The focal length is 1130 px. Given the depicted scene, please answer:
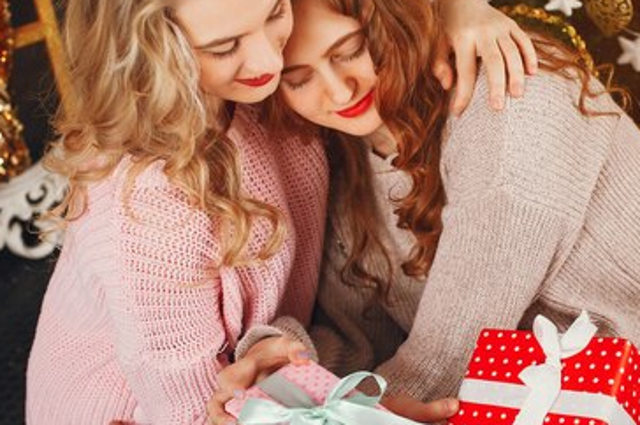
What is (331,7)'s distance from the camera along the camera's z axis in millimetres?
1530

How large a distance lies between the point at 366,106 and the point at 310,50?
12 centimetres

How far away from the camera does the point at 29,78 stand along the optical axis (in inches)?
107

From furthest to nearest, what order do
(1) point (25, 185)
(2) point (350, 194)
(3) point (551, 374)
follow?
1. (1) point (25, 185)
2. (2) point (350, 194)
3. (3) point (551, 374)

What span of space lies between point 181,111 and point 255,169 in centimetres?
21

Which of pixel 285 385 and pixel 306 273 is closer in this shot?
pixel 285 385

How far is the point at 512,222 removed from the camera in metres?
1.52

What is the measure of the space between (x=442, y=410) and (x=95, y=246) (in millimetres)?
525

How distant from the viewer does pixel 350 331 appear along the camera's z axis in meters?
1.90

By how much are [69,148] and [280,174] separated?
1.07 feet

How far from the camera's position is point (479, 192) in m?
1.53

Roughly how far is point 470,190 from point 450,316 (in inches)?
7.6

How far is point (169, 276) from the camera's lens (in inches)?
60.9

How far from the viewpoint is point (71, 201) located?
1.61 m

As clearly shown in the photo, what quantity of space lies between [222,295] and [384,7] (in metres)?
0.48

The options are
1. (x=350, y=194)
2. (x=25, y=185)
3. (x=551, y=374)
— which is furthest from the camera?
(x=25, y=185)

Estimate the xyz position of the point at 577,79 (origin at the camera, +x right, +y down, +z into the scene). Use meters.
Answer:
(0.36, -0.19, 1.58)

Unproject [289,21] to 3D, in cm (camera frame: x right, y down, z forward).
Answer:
(-4, -25, 147)

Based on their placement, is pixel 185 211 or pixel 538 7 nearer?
pixel 185 211

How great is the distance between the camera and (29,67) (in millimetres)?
2706

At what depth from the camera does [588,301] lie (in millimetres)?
1638

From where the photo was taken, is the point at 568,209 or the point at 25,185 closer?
the point at 568,209

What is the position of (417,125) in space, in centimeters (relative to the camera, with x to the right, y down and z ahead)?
(14, -12, 162)
